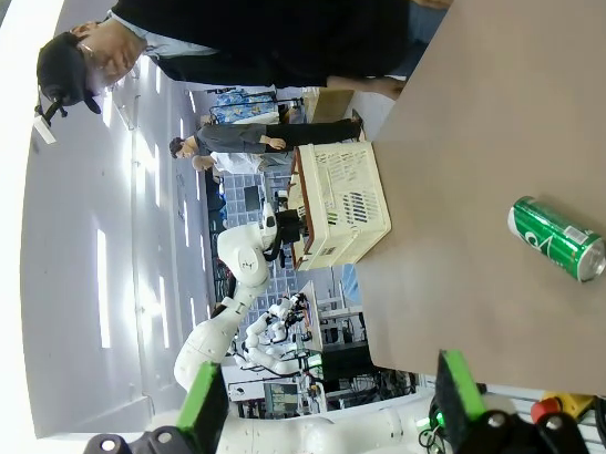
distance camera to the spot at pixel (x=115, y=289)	3.41 m
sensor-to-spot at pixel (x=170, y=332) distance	4.87 m
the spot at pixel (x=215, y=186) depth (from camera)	6.30 m
